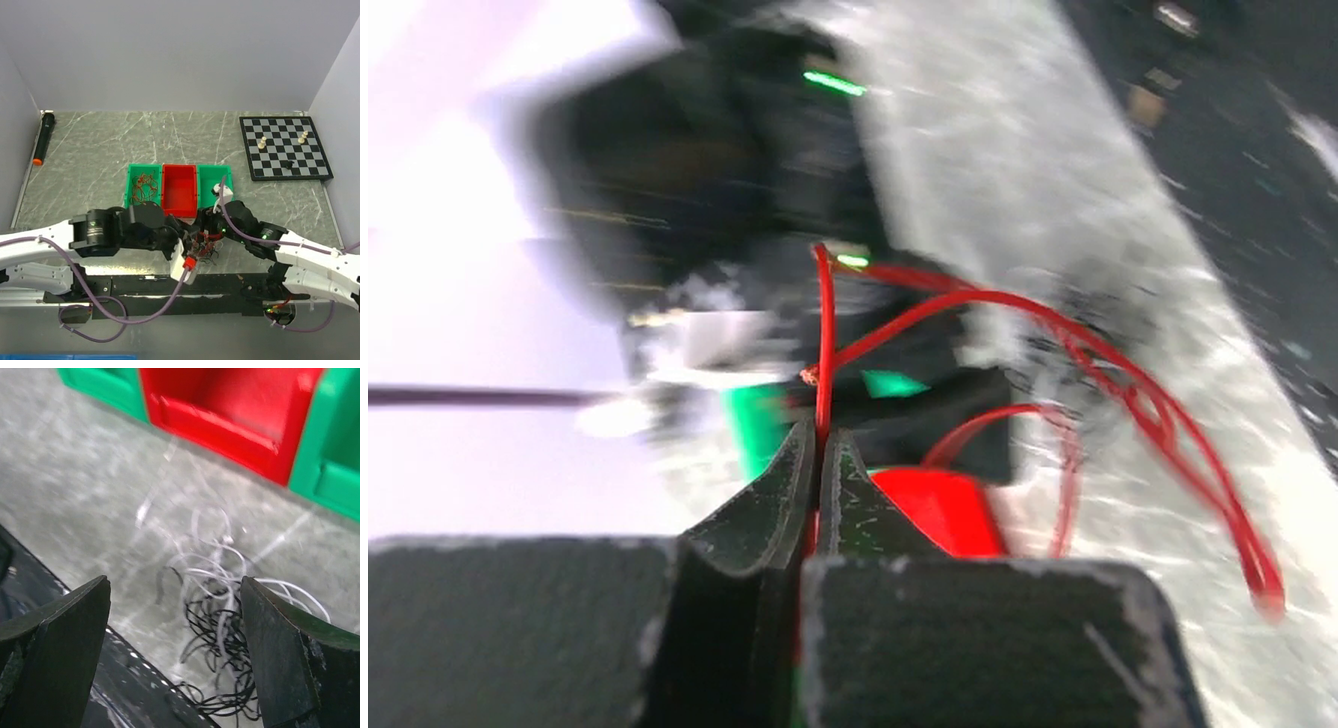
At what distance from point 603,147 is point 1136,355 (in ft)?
1.017

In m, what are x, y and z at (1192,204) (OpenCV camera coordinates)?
(0.190, -0.091, 0.326)

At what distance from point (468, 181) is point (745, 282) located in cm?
70.6

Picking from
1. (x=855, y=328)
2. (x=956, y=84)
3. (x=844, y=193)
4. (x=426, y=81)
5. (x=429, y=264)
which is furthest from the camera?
(x=429, y=264)

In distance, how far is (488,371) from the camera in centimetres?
74.5

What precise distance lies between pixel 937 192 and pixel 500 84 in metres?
0.512

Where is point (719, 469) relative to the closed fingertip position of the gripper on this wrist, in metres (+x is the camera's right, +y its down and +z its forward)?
(-0.149, 0.101, 0.547)

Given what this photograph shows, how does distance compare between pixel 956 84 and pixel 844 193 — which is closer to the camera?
pixel 844 193

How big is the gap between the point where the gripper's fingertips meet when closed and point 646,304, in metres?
0.069

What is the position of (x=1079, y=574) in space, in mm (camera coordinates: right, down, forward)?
(13, 12, 33)

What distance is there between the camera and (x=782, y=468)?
0.363 ft

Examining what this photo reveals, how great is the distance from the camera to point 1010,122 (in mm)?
406

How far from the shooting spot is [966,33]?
0.429 m

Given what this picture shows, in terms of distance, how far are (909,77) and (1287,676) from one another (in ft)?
1.503

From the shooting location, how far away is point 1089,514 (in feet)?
1.235

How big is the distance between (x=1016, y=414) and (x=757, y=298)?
12.3 cm

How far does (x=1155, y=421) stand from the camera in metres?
0.345

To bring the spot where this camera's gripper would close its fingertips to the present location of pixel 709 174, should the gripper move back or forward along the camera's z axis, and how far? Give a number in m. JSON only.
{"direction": "forward", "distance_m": 0.027}

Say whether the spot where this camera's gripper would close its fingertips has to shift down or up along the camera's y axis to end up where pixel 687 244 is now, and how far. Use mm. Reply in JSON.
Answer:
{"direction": "up", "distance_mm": 54}

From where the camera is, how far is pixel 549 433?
0.758 meters

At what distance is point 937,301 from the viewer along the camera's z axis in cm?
24.4

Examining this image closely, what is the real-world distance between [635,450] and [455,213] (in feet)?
1.288

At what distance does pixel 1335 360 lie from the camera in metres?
0.284

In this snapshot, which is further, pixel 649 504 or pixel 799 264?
pixel 649 504

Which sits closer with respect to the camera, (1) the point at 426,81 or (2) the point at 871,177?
(2) the point at 871,177

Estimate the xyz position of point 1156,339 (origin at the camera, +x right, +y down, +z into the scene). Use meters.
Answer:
(0.178, -0.017, 0.343)

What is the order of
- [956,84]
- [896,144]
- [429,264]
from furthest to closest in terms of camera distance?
[429,264], [896,144], [956,84]
